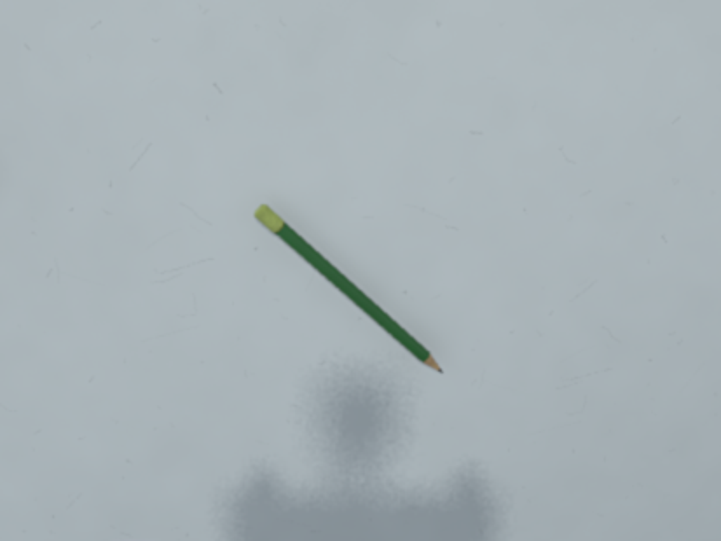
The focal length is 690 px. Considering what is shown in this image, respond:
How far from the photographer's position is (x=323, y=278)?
0.329 metres

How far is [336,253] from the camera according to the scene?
1.060 ft

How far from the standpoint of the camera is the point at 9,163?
298 millimetres

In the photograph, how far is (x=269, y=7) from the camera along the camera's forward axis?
27.1cm

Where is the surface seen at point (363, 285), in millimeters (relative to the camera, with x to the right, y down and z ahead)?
(2, 7, 332)

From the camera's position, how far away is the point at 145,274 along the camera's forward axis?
326mm

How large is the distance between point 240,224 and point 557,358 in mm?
178

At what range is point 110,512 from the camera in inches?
15.77

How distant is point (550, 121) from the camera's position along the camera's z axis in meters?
0.295

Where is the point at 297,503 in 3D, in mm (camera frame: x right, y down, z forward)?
(-37, 138, 403)

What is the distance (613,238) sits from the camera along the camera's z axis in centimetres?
32.4

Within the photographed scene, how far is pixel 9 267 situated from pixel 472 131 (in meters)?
0.217
